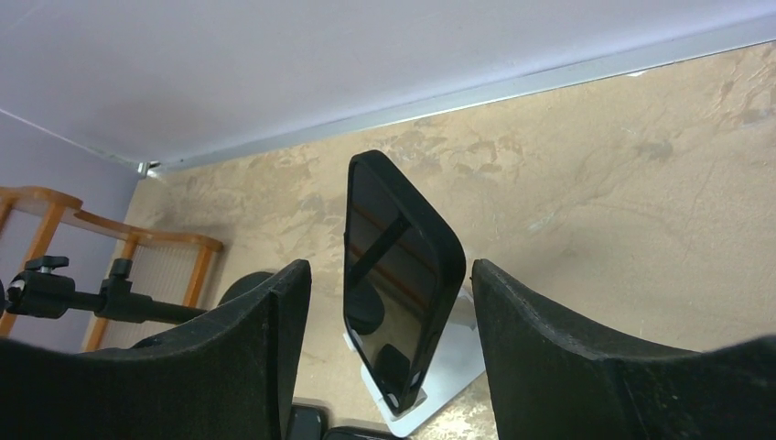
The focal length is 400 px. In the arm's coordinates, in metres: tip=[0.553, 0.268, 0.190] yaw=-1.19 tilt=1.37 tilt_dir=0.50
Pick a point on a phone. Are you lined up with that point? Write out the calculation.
Phone: at (403, 257)
Where the gripper would land if lowered straight down: (407, 276)
Offset right in the image ≈ 0.000 m
Offset up in the image ≈ 0.008 m
Image right, in the arm's axes = (cos(yaw), sin(yaw)) = (cos(-1.19), sin(-1.19)) = (0.372, -0.928)
Image up, in the arm's axes = (-sin(yaw), cos(yaw)) = (0.928, 0.372)
Move = offset right × image right + offset up × image up = 0.000 × (0.372, -0.928) + 0.008 × (0.928, 0.372) = (0.007, 0.003) m
Goal = tip + move = (0.553, 0.268) + (0.007, 0.003) = (0.560, 0.271) m
Distance to move = √(0.007² + 0.003²) = 0.008 m
Lined up (within 0.02 m)? 0.008 < 0.02, so yes
